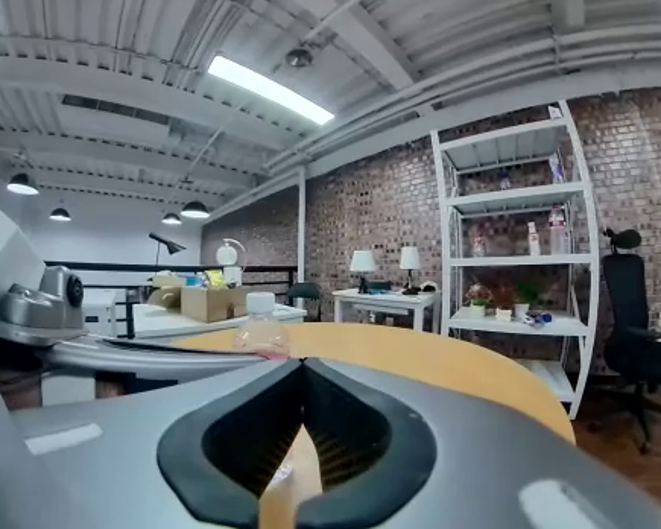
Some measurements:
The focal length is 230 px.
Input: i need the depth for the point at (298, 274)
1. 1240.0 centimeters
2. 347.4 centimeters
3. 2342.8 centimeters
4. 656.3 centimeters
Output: 2
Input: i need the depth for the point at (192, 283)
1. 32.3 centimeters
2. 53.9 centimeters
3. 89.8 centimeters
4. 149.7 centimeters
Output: 4
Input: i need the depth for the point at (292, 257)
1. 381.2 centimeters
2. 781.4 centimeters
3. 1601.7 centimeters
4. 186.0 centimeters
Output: 1
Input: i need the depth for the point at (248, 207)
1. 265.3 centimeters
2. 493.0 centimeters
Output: 2
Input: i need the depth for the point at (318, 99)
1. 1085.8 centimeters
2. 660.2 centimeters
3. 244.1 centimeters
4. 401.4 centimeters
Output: 3
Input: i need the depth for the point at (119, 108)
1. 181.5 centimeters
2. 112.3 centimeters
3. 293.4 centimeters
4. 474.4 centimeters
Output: 1
